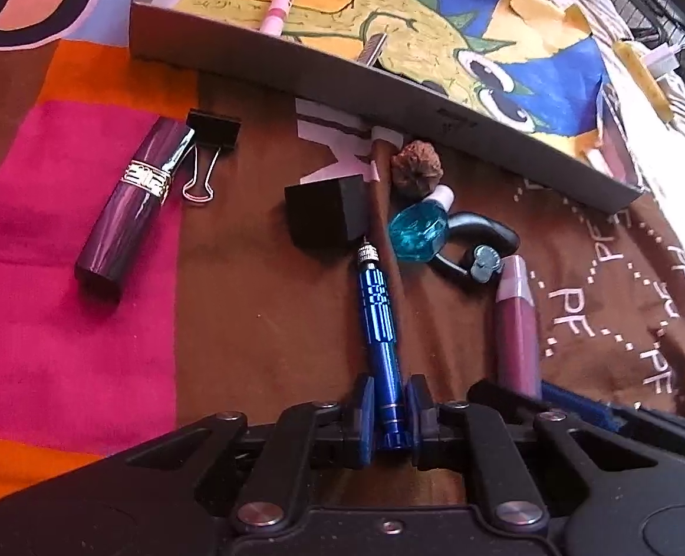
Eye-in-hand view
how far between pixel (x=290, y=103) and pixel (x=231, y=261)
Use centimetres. 10.0cm.
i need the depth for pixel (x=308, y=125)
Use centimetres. 22.1cm.
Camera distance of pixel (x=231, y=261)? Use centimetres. 17.7cm.
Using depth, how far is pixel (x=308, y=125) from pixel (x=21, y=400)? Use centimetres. 18.5cm.
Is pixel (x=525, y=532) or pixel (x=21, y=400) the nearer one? Pixel (x=525, y=532).
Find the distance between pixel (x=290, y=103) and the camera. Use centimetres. 22.4cm.
